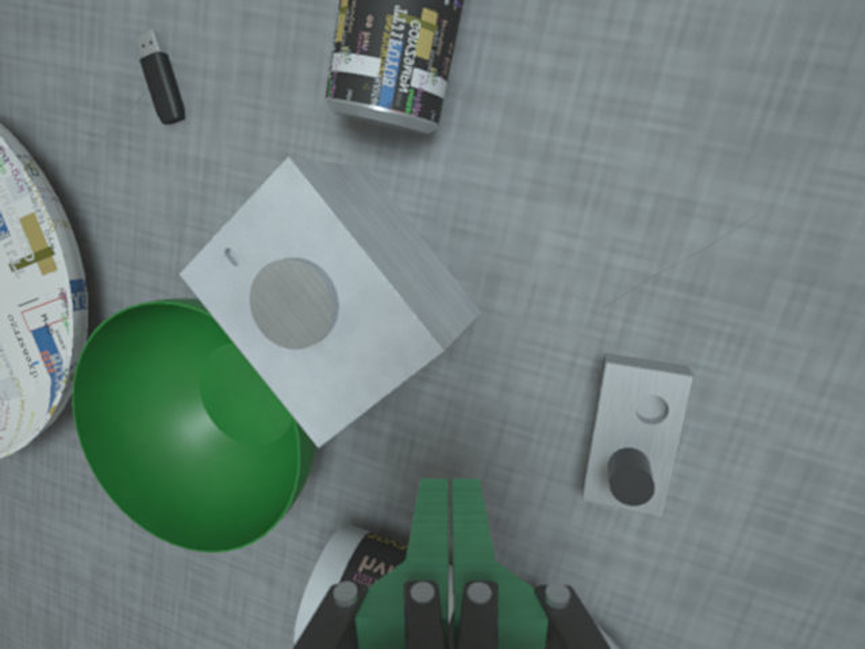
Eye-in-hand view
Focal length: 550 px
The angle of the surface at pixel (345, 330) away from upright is 90 deg.
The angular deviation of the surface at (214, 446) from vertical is 54 deg.
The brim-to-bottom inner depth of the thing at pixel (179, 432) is 2.3 inches.
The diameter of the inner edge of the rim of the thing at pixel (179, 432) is 5.3 inches.
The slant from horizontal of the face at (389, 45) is 18 deg.
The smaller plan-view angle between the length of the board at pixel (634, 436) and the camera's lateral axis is 85 deg.
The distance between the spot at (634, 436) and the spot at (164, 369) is 10.7 inches.
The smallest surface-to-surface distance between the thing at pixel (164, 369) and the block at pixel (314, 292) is 0.2 inches.
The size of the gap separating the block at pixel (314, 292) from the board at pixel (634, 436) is 2.6 inches.
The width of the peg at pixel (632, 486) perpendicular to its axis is 0.8 inches.
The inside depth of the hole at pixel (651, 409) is 0.3 inches.
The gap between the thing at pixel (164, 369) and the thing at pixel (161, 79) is 4.0 inches.
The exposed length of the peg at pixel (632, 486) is 0.8 inches.
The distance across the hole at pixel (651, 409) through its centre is 0.6 inches.
